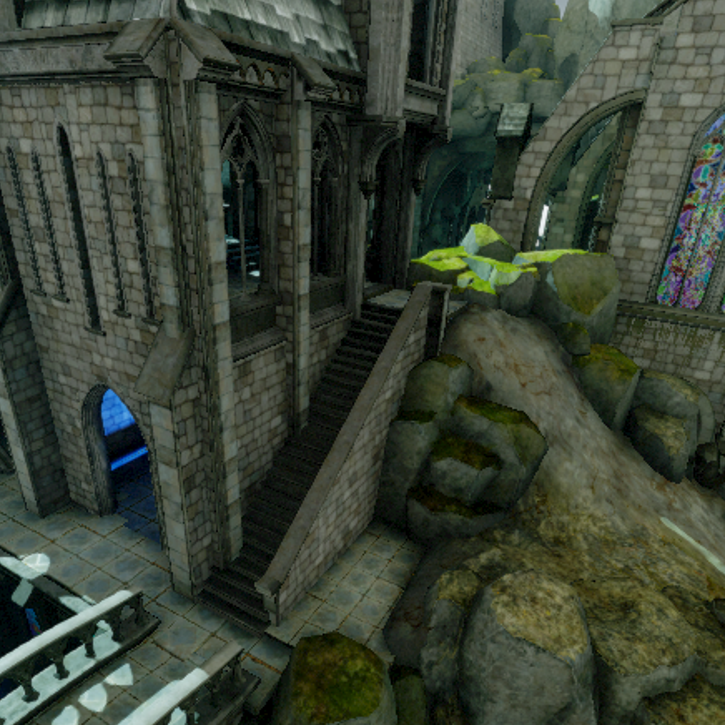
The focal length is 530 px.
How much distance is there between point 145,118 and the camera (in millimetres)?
10221

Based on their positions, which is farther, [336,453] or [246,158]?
[336,453]

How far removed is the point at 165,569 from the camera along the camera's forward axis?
14.5 meters

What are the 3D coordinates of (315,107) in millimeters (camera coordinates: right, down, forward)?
(-1209, -6315, 14108)

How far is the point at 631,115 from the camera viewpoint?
20.4 metres

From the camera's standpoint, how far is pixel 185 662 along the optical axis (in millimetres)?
11739

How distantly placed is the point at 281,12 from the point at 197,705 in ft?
49.5

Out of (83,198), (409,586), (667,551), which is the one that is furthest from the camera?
(667,551)

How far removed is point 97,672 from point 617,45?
80.7 ft

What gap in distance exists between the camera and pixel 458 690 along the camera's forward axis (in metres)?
11.7

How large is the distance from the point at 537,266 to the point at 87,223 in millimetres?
14703

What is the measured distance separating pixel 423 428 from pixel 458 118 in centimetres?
3403

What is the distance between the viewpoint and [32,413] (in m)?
15.6

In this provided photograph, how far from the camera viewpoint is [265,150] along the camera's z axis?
13037 mm

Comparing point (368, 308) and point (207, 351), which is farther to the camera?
point (368, 308)

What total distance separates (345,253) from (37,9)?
29.8 ft

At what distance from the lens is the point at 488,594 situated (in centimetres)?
1155

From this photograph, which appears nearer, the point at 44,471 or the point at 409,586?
the point at 409,586

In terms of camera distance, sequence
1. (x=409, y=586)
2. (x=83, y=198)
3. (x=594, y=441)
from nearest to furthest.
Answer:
(x=83, y=198) → (x=409, y=586) → (x=594, y=441)

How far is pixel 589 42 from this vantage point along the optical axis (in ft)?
125

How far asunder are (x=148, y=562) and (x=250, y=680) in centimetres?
539

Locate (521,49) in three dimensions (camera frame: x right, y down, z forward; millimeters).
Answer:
(12472, -24357, 45097)

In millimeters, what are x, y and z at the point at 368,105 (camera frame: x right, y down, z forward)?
(140, -6882, 15314)
